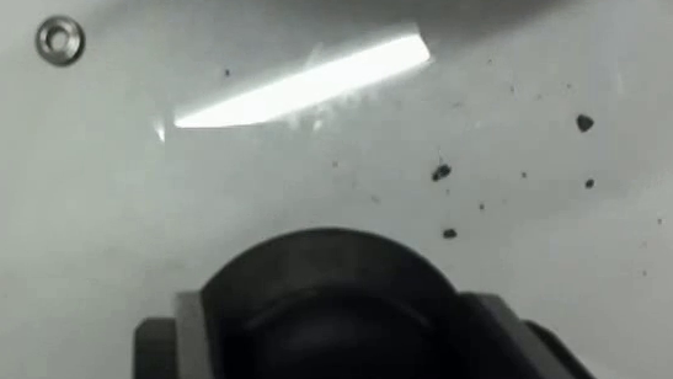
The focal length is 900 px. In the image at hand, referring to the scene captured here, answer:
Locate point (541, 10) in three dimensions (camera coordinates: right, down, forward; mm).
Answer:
(72, -64, 353)

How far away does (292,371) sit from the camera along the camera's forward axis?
6.25 inches

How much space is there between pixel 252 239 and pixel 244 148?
0.117 feet

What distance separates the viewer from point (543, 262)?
0.36m

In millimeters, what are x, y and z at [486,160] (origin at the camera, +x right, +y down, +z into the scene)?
(55, -10, 358)

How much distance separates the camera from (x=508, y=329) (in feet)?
0.51

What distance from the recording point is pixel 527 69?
355 mm

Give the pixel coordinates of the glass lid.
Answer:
(324, 188)

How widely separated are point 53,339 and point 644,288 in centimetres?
23.0

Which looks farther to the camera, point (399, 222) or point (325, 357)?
point (399, 222)

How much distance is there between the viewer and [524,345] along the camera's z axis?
0.494 feet

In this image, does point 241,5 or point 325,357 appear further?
point 241,5

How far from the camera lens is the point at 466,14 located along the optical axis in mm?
351

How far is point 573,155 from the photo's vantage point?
14.20 inches

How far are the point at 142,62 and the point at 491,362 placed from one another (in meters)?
0.23

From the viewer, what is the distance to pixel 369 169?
35.4 centimetres

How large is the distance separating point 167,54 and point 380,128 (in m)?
0.09

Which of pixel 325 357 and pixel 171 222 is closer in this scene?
pixel 325 357
